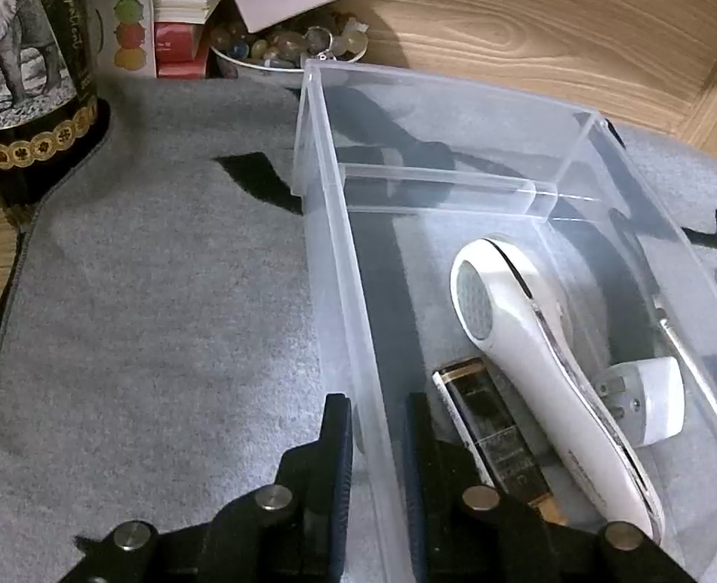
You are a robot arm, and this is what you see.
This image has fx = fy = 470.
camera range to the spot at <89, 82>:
17.7 cm
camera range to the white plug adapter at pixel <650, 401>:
15.6 cm
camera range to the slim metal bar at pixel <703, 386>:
15.7 cm
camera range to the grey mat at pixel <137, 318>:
18.1 cm
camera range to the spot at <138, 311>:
18.3 cm
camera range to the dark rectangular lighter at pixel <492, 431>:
16.5 cm
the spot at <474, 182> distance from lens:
24.6 cm
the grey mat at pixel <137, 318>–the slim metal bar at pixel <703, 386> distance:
24.4 cm
